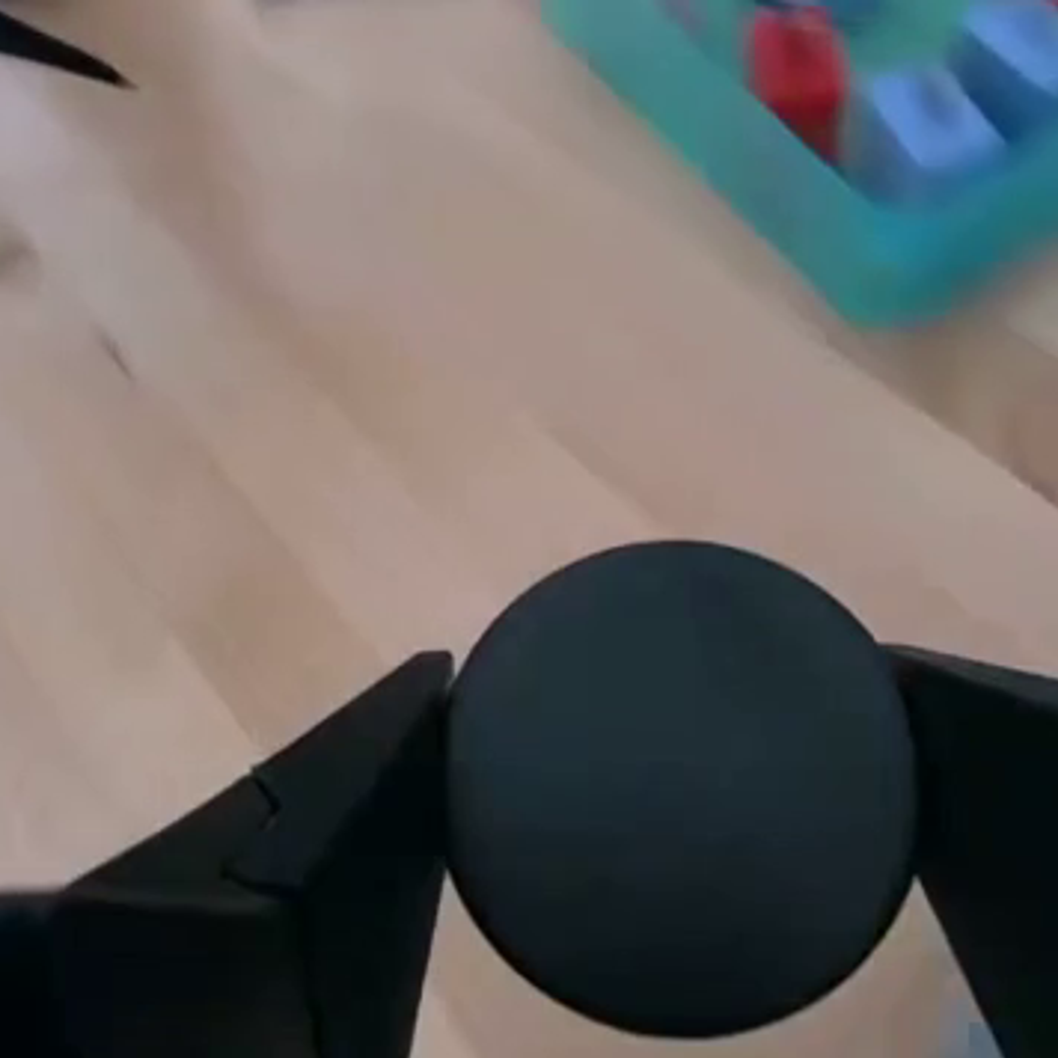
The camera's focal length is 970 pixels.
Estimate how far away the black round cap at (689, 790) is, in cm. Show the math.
Actual size ≈ 4.2 cm
Opposite edges: (450, 790), (913, 790)
Apparent size = 913 − 450 = 463 px
Distance from the camera = focal length × actual size / apparent size = 970 × 4.2 / 463 = 8.8 cm
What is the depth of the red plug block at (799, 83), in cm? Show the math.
Actual size ≈ 3.3 cm
Opposite edges: (750, 83), (848, 83)
Apparent size = 848 − 750 = 98 px
Distance from the camera = focal length × actual size / apparent size = 970 × 3.3 / 98 = 32.7 cm
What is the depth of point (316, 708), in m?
0.310
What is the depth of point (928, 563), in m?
0.301
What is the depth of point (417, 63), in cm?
44.5
